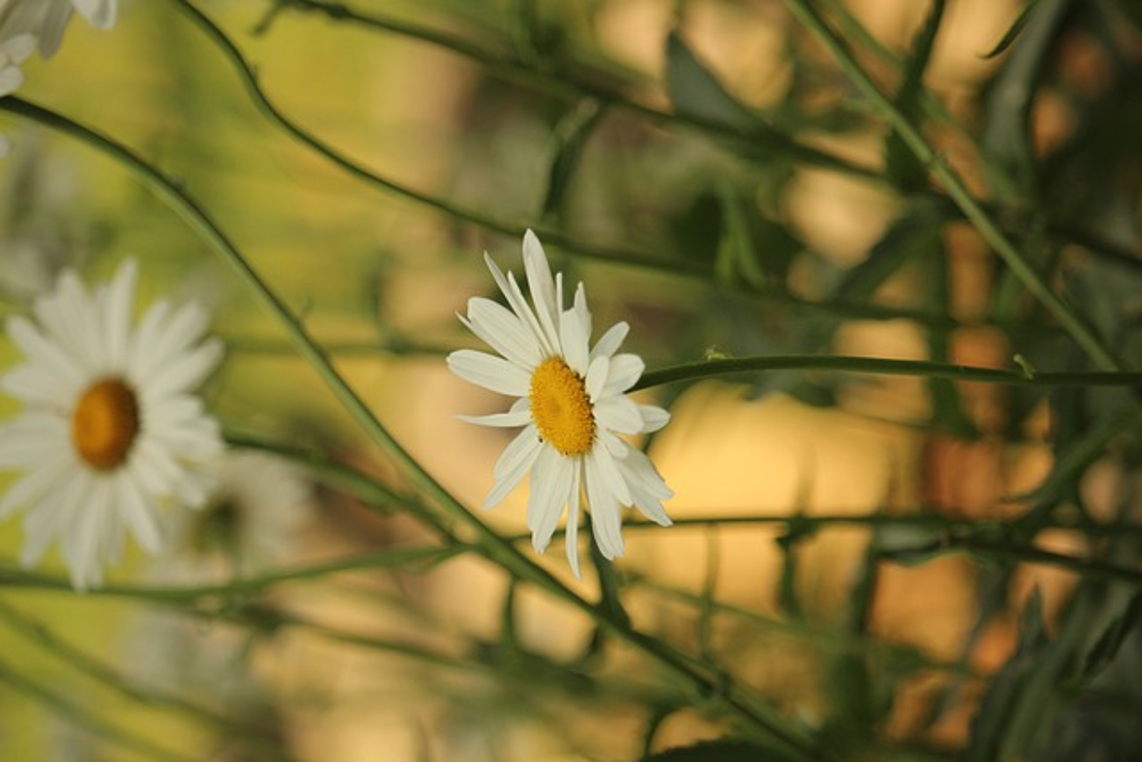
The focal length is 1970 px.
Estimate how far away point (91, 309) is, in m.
0.510
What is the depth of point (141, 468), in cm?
51.1
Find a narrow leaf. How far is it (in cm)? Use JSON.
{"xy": [702, 90], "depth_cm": 51.1}
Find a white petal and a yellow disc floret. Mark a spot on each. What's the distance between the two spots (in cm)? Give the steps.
White petal: at (541, 284), depth ≈ 37.9 cm
Yellow disc floret: at (562, 407), depth ≈ 38.5 cm
Gap in the image plane ≈ 2.4 cm
Depth gap = 38.5 − 37.9 = 0.6 cm
Distance = √(gap in the image plane² + depth gap²) = √(2.4² + 0.6²) = 2.5 cm
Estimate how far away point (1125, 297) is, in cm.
53.6
